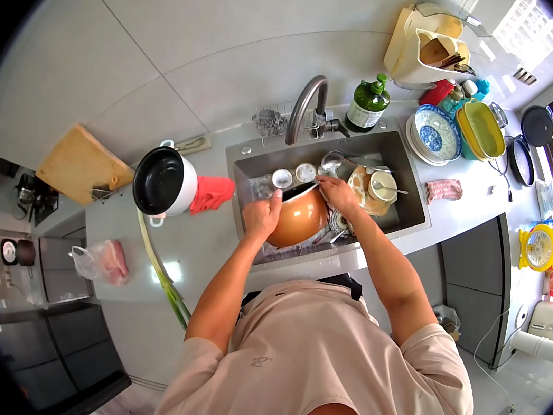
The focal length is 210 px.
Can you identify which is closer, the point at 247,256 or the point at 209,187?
the point at 247,256

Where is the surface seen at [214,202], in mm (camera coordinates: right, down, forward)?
(-203, -18, 678)

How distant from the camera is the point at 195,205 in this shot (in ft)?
2.25

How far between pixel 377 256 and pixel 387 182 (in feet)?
1.65

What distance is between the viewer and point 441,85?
506mm

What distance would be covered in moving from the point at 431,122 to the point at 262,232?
75.9 centimetres

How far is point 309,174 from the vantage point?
0.83 metres

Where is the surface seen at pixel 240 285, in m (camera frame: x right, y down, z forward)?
(-0.078, 0.163, 0.419)

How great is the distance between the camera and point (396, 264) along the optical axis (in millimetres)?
360

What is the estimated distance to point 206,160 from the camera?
2.424 ft

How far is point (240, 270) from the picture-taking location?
1.412 feet

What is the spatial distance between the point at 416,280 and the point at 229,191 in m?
0.59

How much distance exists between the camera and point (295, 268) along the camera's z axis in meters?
0.65

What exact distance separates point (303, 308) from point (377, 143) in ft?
2.66

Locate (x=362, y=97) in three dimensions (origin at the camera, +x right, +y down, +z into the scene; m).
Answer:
(0.249, -0.327, 0.532)

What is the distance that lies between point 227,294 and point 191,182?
40.0 centimetres

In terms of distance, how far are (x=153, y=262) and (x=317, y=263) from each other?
0.60 meters

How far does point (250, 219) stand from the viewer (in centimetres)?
48.1

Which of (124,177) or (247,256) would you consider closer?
(247,256)

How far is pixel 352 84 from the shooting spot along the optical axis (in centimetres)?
58.9
